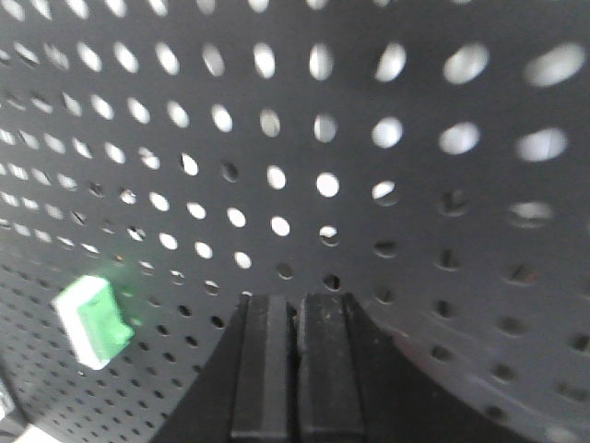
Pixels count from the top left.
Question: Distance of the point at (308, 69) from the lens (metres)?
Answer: ~0.118 m

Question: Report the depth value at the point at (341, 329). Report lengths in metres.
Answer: ~0.093 m

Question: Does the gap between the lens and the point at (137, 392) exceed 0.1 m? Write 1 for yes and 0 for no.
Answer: 1

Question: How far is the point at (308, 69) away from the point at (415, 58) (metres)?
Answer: ~0.027 m

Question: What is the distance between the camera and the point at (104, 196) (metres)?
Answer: ~0.175 m

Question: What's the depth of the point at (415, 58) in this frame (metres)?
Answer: ~0.108 m

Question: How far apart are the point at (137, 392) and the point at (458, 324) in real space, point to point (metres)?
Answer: ~0.180 m

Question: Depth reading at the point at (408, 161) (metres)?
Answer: ~0.119 m

